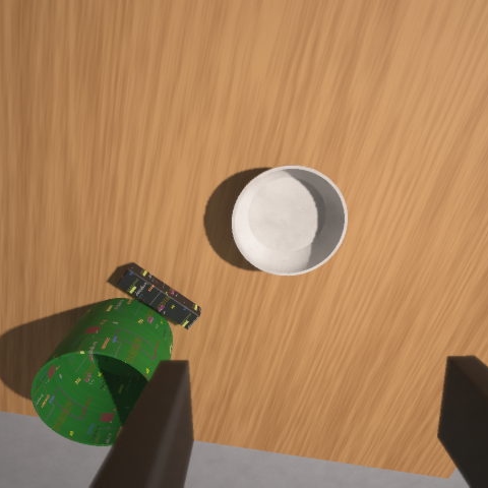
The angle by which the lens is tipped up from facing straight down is 22 degrees.
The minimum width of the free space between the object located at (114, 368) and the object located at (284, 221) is 11.1 centimeters.
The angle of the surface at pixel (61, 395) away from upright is 1 degree.
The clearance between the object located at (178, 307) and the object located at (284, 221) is 8.0 centimeters.
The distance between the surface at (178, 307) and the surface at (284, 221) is 13.0 centimeters.
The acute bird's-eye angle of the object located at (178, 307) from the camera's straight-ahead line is 50 degrees.
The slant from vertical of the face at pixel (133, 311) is 4 degrees.
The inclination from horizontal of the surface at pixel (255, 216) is 0 degrees.
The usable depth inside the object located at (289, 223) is 2.1 centimeters.
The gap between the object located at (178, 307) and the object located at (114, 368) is 0.9 centimeters.
